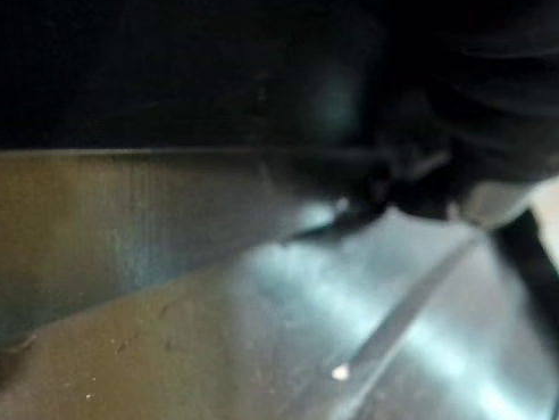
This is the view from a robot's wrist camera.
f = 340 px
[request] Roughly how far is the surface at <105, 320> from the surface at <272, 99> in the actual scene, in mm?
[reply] 60
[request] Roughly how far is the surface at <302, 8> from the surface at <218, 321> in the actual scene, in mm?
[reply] 67
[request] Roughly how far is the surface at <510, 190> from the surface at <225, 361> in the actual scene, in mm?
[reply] 80
